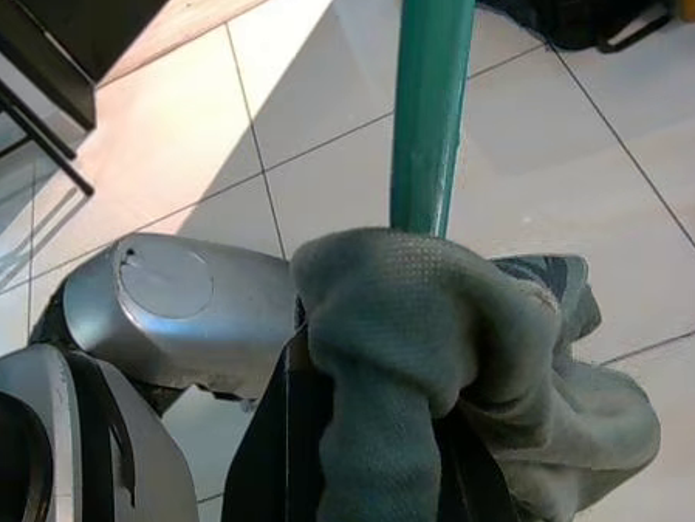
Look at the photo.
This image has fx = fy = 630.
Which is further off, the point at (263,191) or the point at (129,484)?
point at (263,191)
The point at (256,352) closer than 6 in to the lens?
no
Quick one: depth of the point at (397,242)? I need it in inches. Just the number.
2.7
